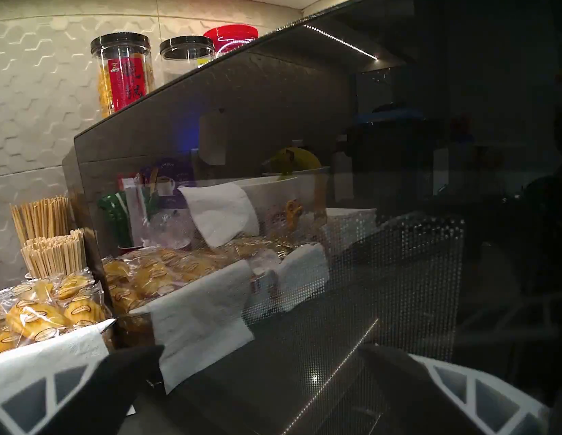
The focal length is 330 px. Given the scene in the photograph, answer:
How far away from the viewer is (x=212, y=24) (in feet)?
2.58

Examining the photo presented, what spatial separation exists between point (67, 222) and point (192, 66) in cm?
37.0

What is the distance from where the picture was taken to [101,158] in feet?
0.93

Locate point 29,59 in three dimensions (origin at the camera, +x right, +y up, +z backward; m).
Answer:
(-0.473, 0.314, -0.563)

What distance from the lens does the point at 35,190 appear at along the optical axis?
0.59 m

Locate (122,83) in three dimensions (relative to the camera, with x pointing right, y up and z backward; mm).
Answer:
(-243, 214, -503)

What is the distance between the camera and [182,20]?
0.74 meters

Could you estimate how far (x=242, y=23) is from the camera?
836 millimetres

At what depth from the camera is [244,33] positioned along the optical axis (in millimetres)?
695

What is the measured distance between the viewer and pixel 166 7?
0.72 m

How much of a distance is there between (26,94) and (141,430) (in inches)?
24.87

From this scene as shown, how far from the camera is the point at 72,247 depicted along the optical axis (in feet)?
1.56

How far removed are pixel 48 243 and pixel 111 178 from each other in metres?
0.30

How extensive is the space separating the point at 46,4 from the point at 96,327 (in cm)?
65.5

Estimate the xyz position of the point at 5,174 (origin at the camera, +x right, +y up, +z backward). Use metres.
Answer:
(-0.517, 0.092, -0.554)

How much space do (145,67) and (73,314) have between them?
0.39 meters

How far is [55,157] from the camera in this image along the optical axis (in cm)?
60.8

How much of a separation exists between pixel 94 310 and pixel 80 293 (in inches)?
1.80
